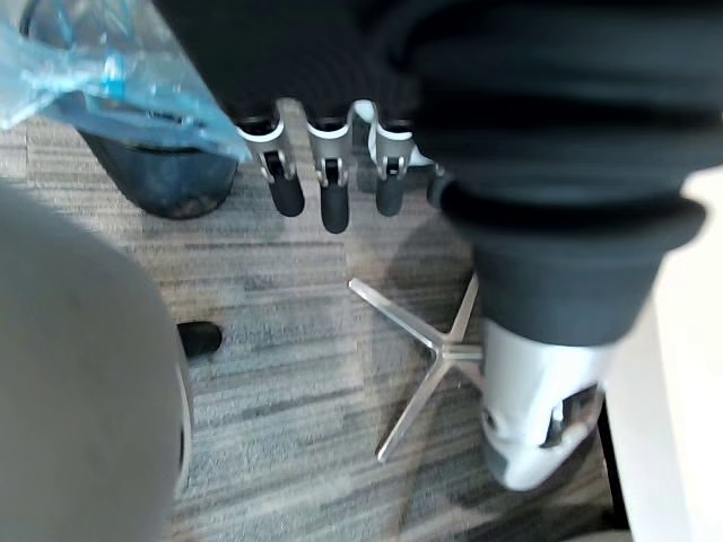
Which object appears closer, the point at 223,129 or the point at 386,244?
the point at 223,129

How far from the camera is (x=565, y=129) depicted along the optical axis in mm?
45

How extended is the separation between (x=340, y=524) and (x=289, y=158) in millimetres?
622

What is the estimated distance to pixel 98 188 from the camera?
0.508 m

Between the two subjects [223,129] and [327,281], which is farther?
[327,281]

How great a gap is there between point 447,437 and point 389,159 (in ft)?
2.146

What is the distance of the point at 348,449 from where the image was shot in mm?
595

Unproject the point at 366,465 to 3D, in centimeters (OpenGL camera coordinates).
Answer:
(-1.0, -32.8, -60.3)

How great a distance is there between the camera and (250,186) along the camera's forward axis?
1.986ft

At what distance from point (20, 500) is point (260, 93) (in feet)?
0.507

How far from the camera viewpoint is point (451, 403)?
69.5 cm

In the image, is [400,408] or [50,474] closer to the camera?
[50,474]

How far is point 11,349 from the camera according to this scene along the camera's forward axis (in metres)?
0.124

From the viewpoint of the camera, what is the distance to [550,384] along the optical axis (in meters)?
0.065

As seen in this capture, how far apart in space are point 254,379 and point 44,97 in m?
0.432

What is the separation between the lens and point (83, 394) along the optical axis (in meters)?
0.142

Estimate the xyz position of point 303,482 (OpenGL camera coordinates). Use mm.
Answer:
(-112, -329, -555)

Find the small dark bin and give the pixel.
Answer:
[170,188]
